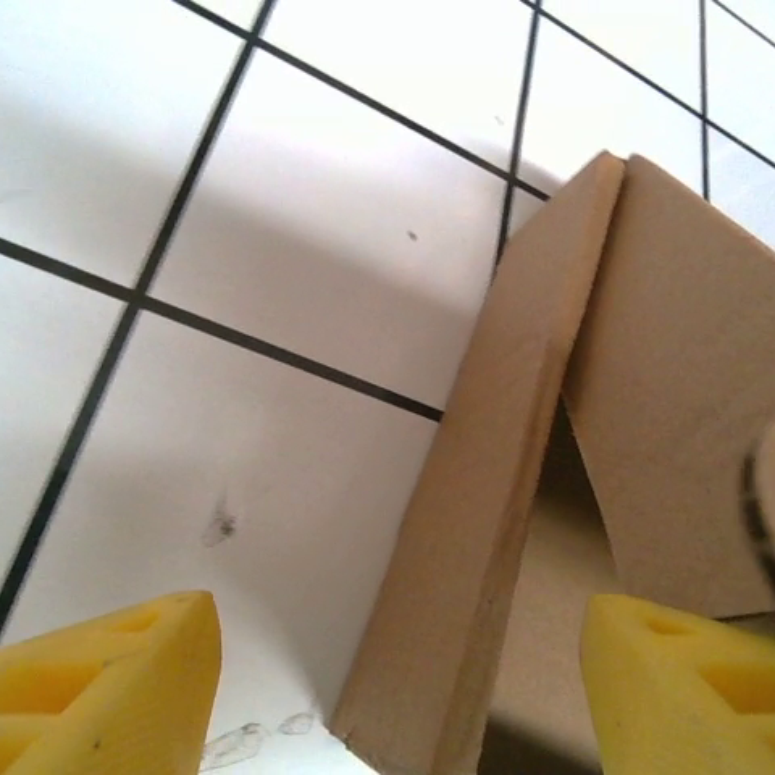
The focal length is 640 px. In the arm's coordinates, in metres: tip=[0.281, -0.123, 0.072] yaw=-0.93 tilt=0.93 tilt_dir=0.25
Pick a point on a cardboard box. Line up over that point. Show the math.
Cardboard box: pixel (693, 338)
Spot straight below the gripper: (270, 630)
Error right in the picture ≈ 0.059 m
Error up in the picture ≈ 0.054 m
Picture right, in the arm's axes = (cos(yaw), sin(yaw)) = (cos(-0.93), sin(-0.93)) = (0.598, -0.802)
Picture up, in the arm's axes = (-sin(yaw), cos(yaw)) = (0.802, 0.598)
Move = error right × picture right + error up × picture up = 0.059 × (0.598, -0.802) + 0.054 × (0.802, 0.598) = (0.079, -0.015) m
New position = tip + move = (0.281, -0.123) + (0.079, -0.015) = (0.360, -0.138) m
Distance to move = √(0.079² + (-0.015)²) = 0.080 m
Lined up to begin with (within 0.02 m)? 0.080 ≥ 0.02, so no
